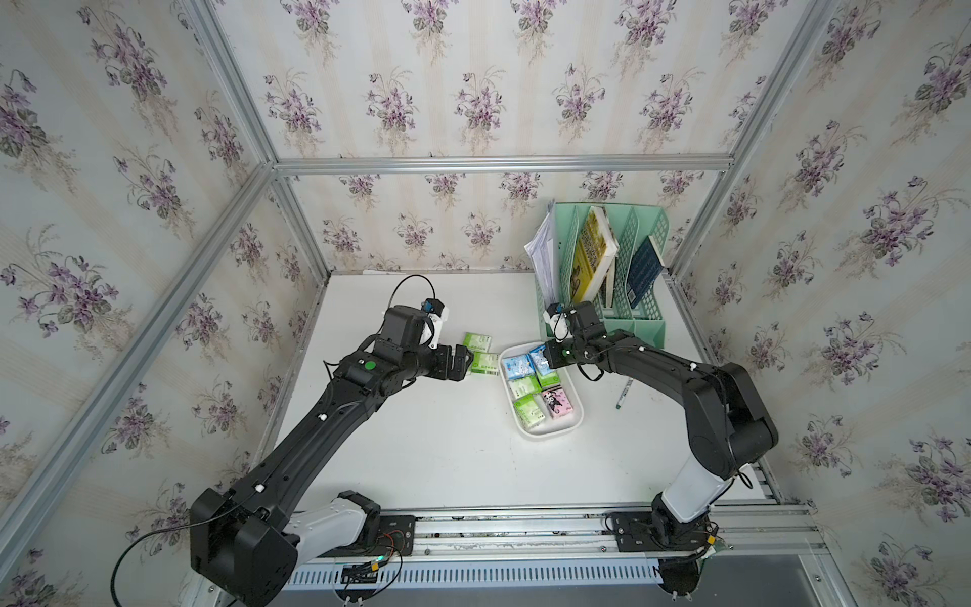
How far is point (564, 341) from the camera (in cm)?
84.4
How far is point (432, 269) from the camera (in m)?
1.259
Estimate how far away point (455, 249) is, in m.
1.203
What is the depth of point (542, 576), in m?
0.711
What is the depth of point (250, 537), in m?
0.373
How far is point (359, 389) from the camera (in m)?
0.507
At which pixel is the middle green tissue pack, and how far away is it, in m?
(524, 386), 0.932 m
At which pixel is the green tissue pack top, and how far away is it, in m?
(474, 342), 1.025 m
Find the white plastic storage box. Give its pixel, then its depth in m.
(544, 398), 0.920 m
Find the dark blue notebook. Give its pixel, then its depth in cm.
(647, 266), 106.1 cm
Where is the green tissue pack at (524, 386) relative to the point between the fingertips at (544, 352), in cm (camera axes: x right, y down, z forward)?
-5.3, 8.2, -1.6
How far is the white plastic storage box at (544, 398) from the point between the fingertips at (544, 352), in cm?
11.5
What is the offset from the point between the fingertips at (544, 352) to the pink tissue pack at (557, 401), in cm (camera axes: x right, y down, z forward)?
2.3, 11.5, -4.2
